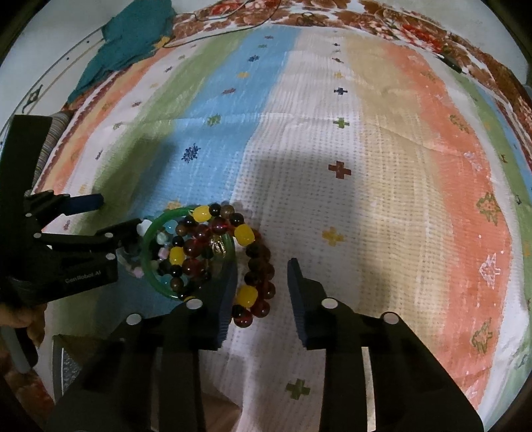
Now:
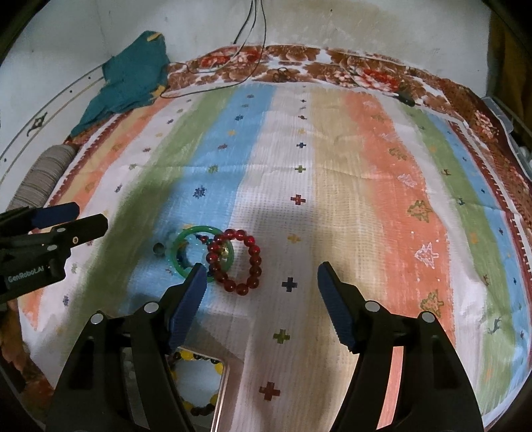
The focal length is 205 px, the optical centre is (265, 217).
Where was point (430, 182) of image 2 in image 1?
[493, 169]
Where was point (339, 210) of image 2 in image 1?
[399, 193]
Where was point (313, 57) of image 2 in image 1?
[343, 5]
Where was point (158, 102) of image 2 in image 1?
[160, 52]
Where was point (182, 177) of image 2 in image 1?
[171, 133]
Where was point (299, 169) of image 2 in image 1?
[340, 124]
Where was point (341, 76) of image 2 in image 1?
[378, 27]
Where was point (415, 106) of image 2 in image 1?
[461, 74]
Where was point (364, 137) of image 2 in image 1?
[418, 94]
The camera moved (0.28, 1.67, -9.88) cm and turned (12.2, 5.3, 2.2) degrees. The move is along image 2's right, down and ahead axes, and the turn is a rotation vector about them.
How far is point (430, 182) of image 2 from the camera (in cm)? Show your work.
In image 1: (493, 169)
Lens distortion: too large to triangulate
Depth ≈ 27.5 cm
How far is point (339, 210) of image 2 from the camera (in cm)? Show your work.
In image 1: (399, 193)
Lens distortion: too large to triangulate
Depth ≈ 25.4 cm
